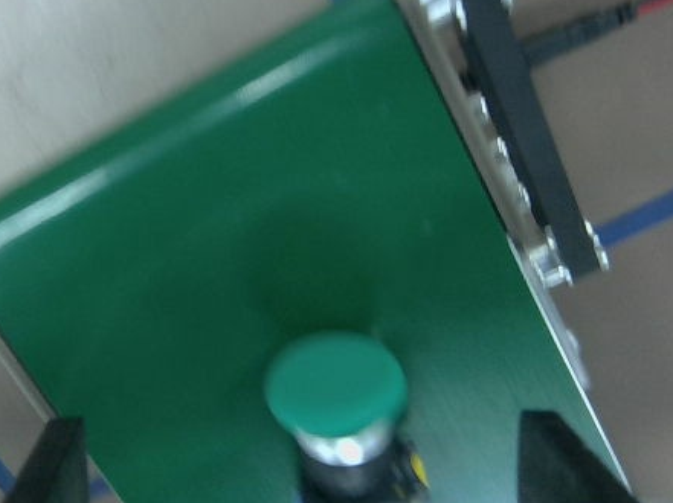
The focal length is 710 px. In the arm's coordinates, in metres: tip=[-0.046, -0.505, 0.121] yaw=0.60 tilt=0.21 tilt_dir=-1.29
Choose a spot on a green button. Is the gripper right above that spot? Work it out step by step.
Green button: at (336, 383)
Going straight down, the gripper lands at: (294, 306)
Gap right in the picture ≈ 0.013 m
Gap up in the picture ≈ -0.021 m
Picture right, in the arm's axes = (cos(yaw), sin(yaw)) = (cos(0.60), sin(0.60)) = (0.825, 0.565)
Picture up, in the arm's axes = (-sin(yaw), cos(yaw)) = (-0.565, 0.825)
Move = gap right · picture right + gap up · picture up = 0.013 · (0.825, 0.565) + (-0.021) · (-0.565, 0.825) = (0.023, -0.010) m
New position = tip + move = (-0.046, -0.505) + (0.023, -0.010) = (-0.023, -0.515) m
Distance to move = √(0.023² + (-0.010)²) = 0.025 m
Lined up (within 0.02 m)? 0.025 ≥ 0.02, so no
